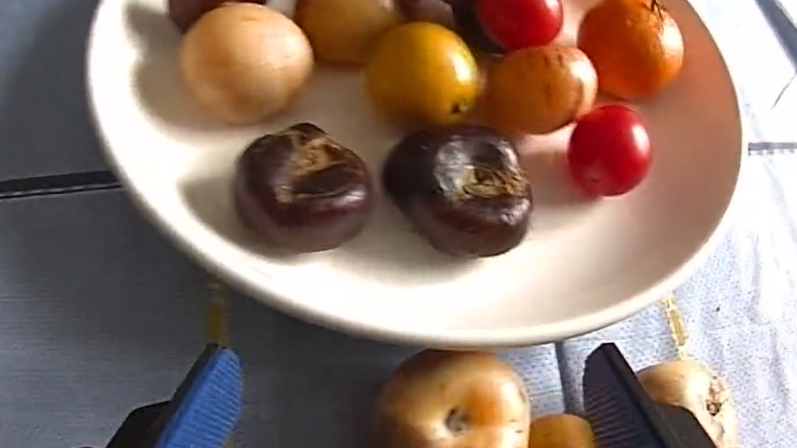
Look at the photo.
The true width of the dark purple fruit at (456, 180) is 4.3 cm.
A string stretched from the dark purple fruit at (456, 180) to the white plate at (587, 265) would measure 5.3 cm.
